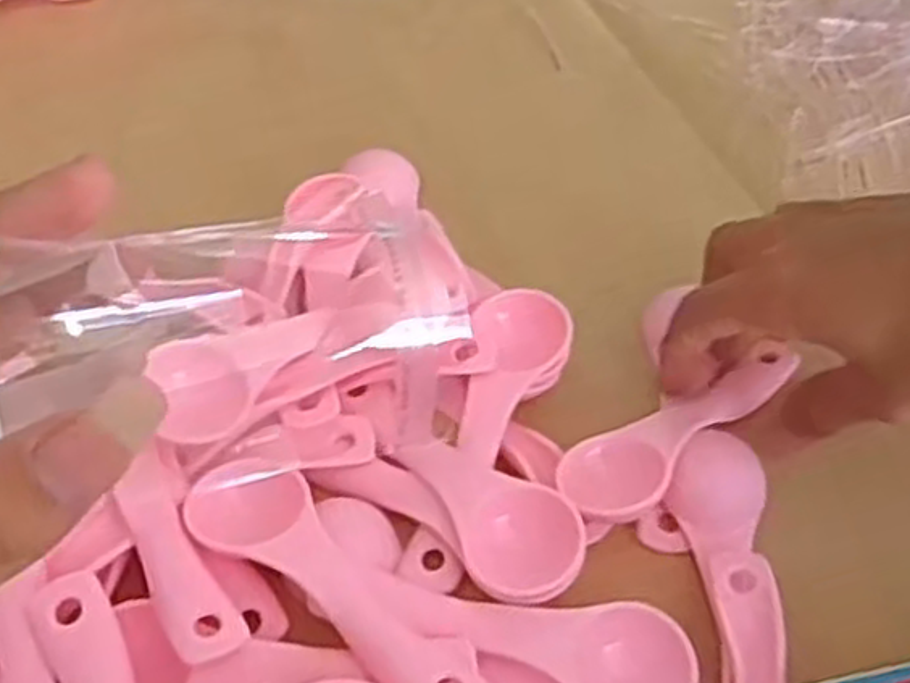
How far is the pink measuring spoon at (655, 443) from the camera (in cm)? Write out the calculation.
Opposite edges: (557, 479), (797, 364)
Physical span parallel to the image plane ≈ 9.1 cm
Span in pixels = √((797 - 557)² + (479 - 364)²) = 266 px
Focal length ≈ 1070 px
Depth = focal length · physical span / span in pixels = 1070 · 9.1 / 266 = 36.6 cm
